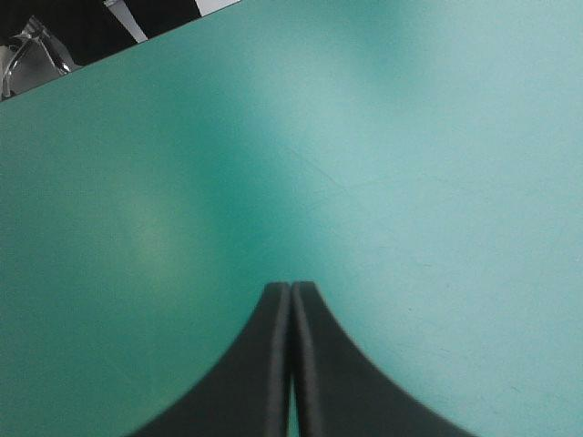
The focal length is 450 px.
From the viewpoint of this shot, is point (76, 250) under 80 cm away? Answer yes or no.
Yes.
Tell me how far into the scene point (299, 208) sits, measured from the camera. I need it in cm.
The camera is 48.5 cm from point (299, 208).
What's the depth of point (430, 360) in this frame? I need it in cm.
Roughly 39.8 cm.
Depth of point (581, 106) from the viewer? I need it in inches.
Roughly 18.1 in.
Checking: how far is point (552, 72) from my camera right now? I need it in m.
Close to 0.483 m.
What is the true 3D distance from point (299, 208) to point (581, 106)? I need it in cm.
I get 30.4 cm.
